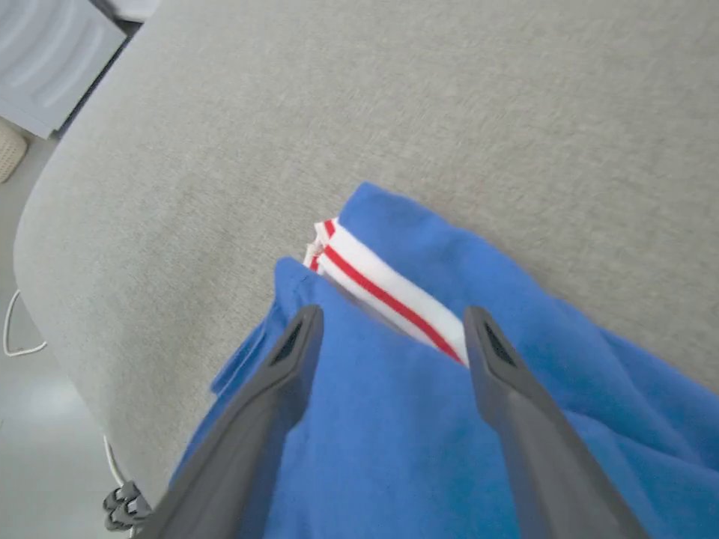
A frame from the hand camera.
Query: So is the garment at (397, 450) further from the camera than 50 mm, would you say?
Result: yes
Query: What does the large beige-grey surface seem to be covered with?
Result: Woven fabric
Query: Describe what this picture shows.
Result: A blue piece of clothing or cloth with a red and white striped band lies on a beige-grey padded surface with a rounded edge. Two dark gripper fingers reach in from the bottom of the view. On the left, beyond the edge, there is a pale floor with a white cable and a whitish ridged object.
Query: Please report the distance between the lens and the point at (29, 52). In millimeters, please. A rough figure will do. Leave out the unit.
Result: 986
Query: Find the difference in distance from the camera, the spot at (153, 82) versus the spot at (517, 283). In millimeters, please. A rough figure will do. Leave out the unit.
Result: 254
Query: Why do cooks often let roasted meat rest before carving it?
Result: Resting helps the meat hold on to more of its juices when it is cut.
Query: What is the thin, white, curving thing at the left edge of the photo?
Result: A cable or cord
